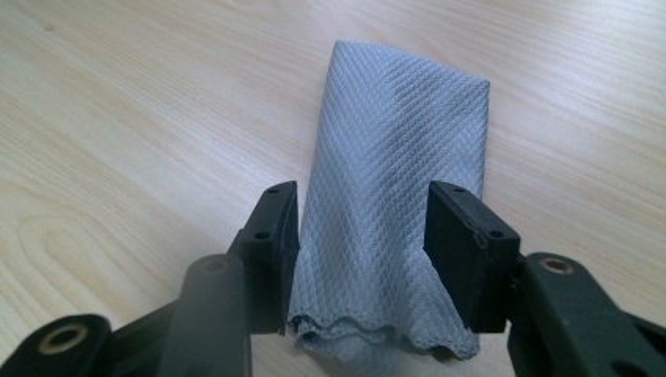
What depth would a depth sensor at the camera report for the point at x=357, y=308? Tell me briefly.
Roughly 0.104 m.
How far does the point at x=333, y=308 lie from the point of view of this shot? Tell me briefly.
Close to 0.106 m.
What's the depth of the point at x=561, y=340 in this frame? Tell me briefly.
Maybe 0.051 m.
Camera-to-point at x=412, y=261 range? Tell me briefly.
Roughly 0.126 m from the viewpoint.
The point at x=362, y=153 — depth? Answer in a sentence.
It's 0.133 m away.
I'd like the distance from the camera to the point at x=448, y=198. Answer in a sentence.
I'd estimate 0.088 m.
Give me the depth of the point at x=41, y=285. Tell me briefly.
About 0.125 m.
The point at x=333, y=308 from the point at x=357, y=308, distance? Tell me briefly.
roughly 0.007 m
